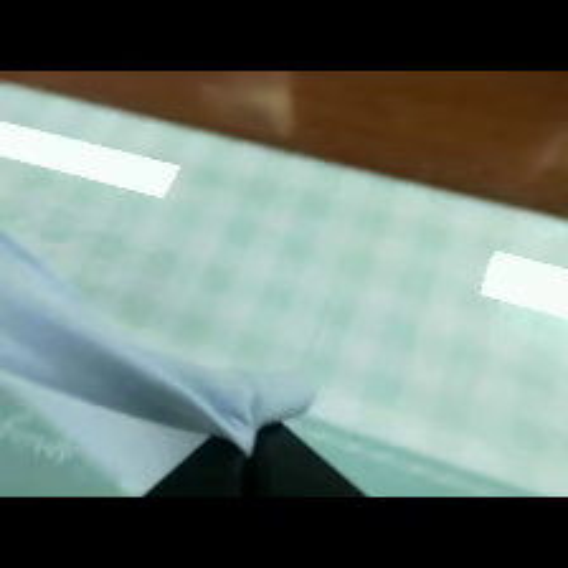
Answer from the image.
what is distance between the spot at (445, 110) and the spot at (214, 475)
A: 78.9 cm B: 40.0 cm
A
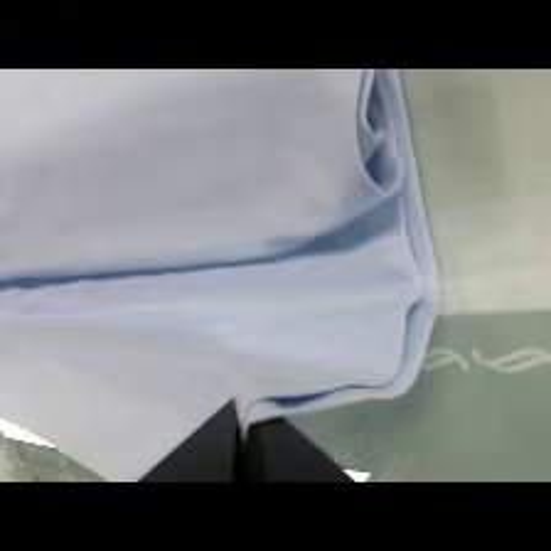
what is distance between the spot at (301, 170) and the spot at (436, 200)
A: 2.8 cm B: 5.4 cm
B
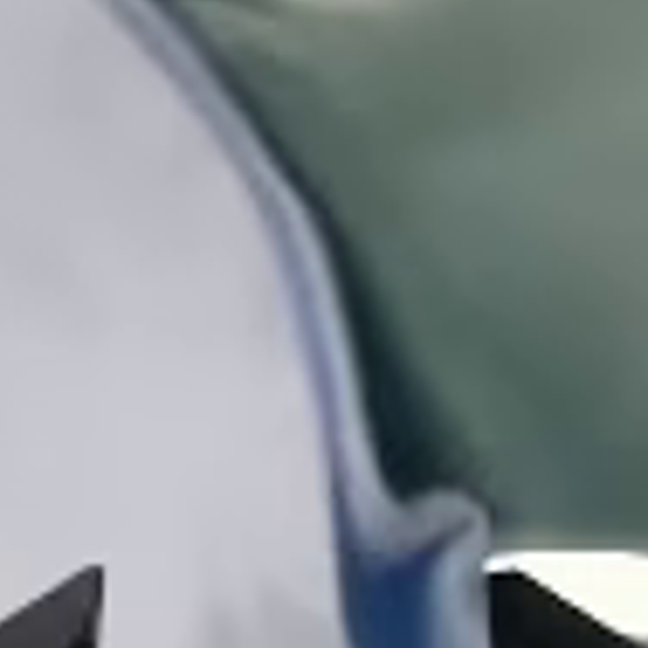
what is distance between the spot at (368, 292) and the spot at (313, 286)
0.7 cm
